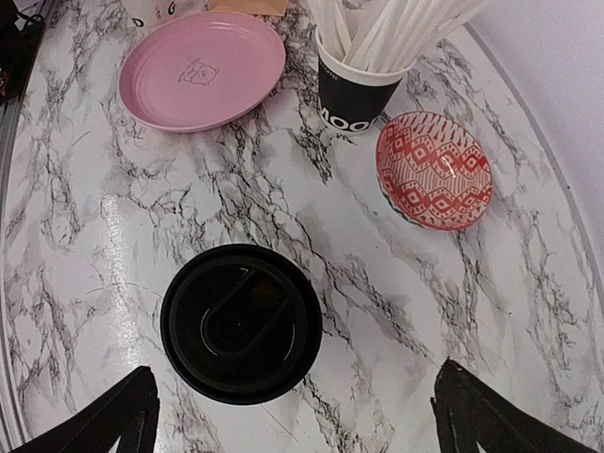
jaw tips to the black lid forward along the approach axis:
2.2 inches.
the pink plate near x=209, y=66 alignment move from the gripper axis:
4.0 inches left, 4.1 inches up.
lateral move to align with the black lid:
1.1 inches left.
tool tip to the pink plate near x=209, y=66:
14.5 inches.
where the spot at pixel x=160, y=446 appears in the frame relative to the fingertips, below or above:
Below.
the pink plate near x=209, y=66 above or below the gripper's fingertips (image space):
Above.
